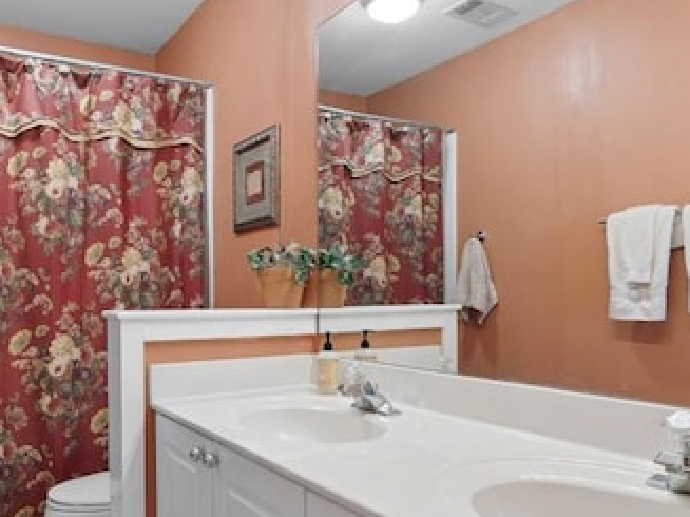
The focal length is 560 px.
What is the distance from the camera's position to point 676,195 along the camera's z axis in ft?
3.65

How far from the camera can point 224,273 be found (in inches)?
98.3

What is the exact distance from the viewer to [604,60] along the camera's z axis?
1.23 m

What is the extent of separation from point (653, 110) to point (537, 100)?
0.26 meters

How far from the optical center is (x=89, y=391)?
216 centimetres

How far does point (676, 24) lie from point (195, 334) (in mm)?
1321

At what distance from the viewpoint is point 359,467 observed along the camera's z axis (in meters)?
0.98

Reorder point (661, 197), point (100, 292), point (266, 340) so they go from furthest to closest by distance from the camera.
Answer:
point (100, 292) > point (266, 340) > point (661, 197)

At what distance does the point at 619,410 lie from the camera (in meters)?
1.13

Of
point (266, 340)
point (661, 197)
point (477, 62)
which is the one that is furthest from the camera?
point (266, 340)

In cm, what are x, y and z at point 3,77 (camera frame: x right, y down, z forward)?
(-134, -70, 210)

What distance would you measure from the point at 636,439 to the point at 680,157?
52 cm

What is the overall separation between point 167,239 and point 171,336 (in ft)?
2.99

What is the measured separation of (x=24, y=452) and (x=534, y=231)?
1988 mm

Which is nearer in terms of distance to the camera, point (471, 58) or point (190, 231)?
point (471, 58)

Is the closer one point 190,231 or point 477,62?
point 477,62

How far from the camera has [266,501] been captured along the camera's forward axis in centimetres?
104

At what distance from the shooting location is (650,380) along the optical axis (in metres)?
1.12

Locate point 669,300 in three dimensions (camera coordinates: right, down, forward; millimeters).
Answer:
(592, 85, 1124)

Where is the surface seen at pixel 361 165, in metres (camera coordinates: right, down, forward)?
(0.04, -0.29, 1.83)

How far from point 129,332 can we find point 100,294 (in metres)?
0.81

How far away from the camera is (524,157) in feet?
4.55

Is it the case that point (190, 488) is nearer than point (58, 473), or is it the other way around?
point (190, 488)
